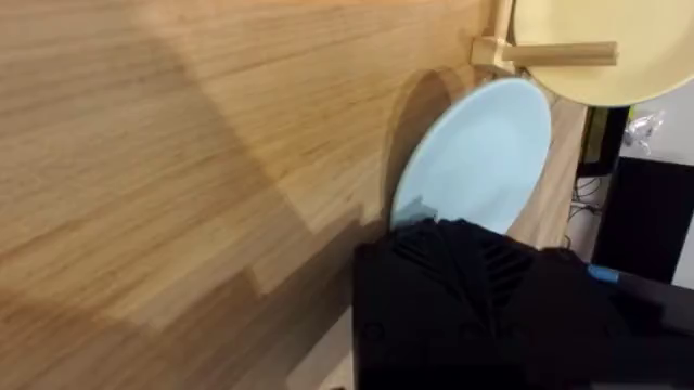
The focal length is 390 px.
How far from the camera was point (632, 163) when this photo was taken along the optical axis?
2.00 m

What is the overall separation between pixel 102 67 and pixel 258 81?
41mm

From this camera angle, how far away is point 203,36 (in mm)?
95

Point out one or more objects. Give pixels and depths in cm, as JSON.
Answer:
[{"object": "bench", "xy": [164, 163], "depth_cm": 9.3}, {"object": "pale plate", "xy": [483, 153], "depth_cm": 19.7}]

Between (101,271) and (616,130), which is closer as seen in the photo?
(101,271)

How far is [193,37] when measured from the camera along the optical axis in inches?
3.66

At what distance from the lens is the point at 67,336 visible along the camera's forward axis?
0.08m

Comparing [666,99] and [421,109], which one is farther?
[666,99]

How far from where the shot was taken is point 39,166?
74mm

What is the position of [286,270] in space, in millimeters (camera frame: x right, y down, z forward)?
(-20, 25, 137)

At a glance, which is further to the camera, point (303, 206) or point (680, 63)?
point (680, 63)

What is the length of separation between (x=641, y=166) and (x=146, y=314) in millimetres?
2439

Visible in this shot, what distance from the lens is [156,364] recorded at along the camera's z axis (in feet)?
0.34

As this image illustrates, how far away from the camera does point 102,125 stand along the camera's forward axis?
81 mm

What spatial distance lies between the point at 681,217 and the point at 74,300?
8.318 ft

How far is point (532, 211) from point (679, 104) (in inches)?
79.98

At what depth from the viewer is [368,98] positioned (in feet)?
0.51

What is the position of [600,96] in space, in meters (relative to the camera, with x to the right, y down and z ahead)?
(0.155, -0.062, 0.238)
